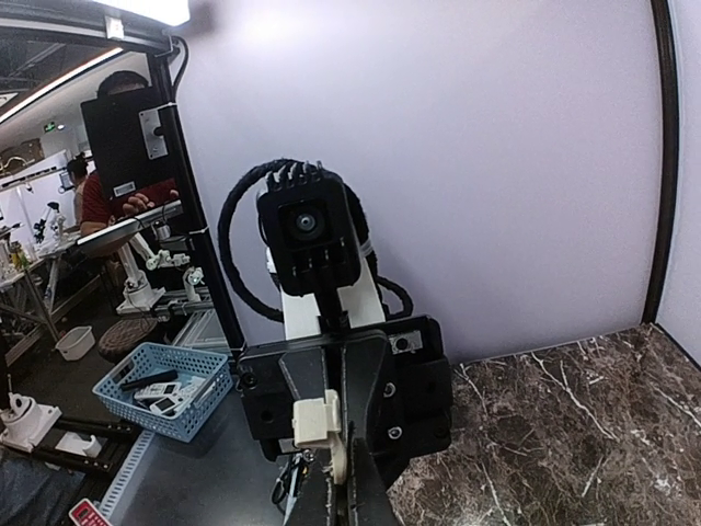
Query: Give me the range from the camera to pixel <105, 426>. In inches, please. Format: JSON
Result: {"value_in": 26.8}
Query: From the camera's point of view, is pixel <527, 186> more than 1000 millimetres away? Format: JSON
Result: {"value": false}
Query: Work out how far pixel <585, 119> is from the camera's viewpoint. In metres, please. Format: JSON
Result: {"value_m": 0.583}
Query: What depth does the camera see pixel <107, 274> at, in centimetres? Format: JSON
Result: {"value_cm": 306.0}
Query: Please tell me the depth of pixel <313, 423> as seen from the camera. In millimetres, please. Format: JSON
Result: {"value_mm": 77}
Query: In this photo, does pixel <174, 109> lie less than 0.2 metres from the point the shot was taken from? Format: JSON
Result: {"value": false}
